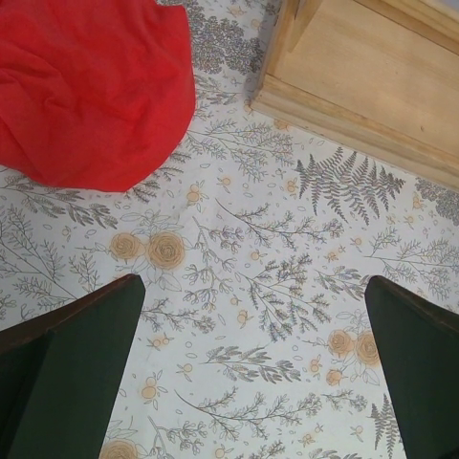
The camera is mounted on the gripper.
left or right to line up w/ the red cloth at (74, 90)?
The answer is left.

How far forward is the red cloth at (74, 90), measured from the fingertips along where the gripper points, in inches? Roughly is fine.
10 in ahead.

